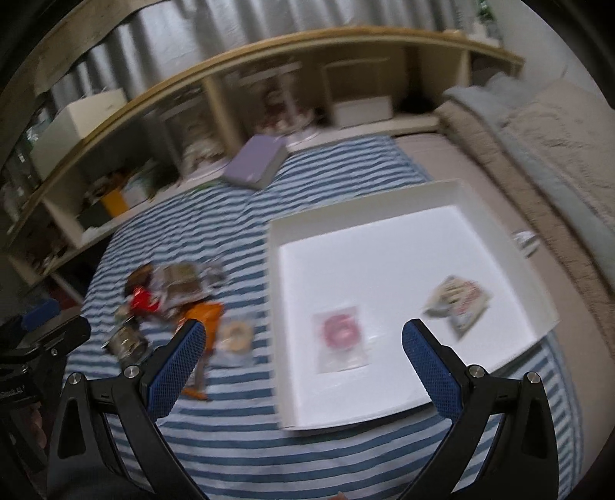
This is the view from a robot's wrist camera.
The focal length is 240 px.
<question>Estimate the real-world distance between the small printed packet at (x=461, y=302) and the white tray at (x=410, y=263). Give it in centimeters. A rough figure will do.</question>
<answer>9 cm.</answer>
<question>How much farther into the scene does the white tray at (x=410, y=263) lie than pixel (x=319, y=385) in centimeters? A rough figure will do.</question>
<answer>7 cm.</answer>
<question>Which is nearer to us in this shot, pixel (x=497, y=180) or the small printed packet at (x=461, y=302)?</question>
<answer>The small printed packet at (x=461, y=302).</answer>
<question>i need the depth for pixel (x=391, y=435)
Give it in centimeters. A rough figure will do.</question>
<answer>16 cm.</answer>
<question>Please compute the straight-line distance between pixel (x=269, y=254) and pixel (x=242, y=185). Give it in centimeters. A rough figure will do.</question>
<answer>24 cm.</answer>
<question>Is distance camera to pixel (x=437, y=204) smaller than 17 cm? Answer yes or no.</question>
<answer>No.</answer>
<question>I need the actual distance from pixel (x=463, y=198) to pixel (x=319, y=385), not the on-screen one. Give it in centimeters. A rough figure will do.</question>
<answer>34 cm.</answer>
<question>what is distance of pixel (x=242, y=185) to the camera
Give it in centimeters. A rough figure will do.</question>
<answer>47 cm.</answer>
